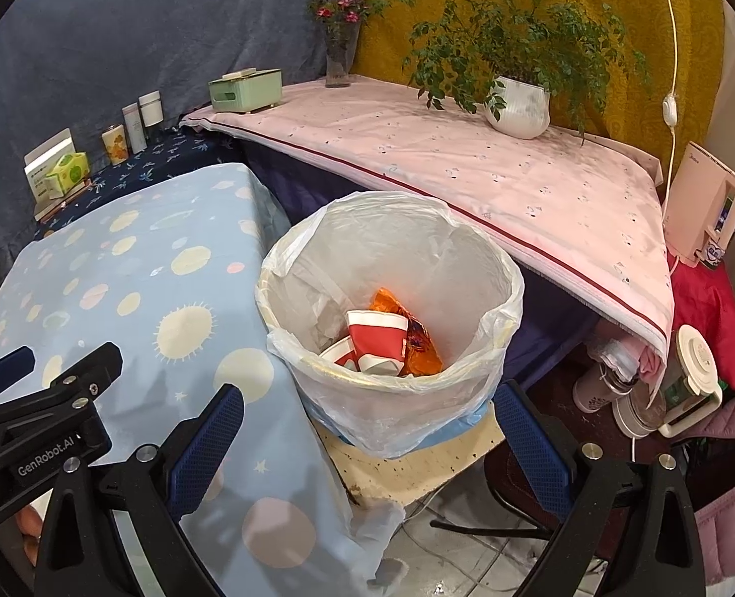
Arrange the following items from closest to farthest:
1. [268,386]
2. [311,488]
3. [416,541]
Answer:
[311,488], [268,386], [416,541]

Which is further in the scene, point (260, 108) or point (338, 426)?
point (260, 108)

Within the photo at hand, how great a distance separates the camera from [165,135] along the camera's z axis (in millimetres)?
872

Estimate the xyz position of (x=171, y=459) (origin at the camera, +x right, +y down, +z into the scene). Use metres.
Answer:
(-0.053, 0.044, 0.064)

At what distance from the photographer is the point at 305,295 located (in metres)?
0.357

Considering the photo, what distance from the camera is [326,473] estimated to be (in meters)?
0.190

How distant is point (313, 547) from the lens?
5.61 inches

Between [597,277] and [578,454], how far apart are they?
0.276 m

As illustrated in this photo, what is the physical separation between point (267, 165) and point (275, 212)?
11.53 inches

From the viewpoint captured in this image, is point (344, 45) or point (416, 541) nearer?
point (416, 541)

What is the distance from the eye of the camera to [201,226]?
37.0 cm

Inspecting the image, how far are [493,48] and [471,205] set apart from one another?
0.539 metres

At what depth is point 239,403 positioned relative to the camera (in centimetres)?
10.5

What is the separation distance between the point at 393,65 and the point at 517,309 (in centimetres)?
116.7

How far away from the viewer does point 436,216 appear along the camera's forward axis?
0.357 m

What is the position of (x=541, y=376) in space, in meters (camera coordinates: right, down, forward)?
(0.342, 0.152, 0.531)

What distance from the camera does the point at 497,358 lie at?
0.217 m

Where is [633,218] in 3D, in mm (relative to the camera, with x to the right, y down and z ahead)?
(450, -137, 373)

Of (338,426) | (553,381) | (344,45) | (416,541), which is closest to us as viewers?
(338,426)

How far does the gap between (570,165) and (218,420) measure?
681 mm

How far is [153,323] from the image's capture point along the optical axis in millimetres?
256

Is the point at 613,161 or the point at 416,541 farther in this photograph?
the point at 416,541

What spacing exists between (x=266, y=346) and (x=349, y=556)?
17.1 cm
